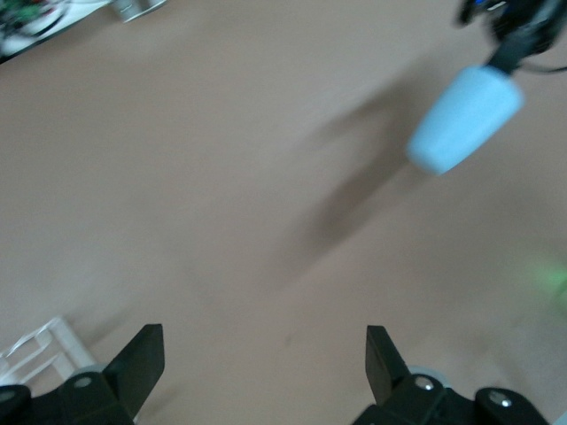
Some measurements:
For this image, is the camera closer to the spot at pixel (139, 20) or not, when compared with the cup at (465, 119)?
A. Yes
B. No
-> B. No
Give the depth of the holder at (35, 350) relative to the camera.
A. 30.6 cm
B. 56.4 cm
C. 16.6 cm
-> B. 56.4 cm
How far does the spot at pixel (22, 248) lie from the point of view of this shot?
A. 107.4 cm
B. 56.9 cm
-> B. 56.9 cm
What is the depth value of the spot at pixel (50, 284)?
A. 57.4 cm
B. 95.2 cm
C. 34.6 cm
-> A. 57.4 cm
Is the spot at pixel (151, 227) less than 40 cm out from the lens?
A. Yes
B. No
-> B. No
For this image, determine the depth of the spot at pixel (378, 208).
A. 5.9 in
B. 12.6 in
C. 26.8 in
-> C. 26.8 in
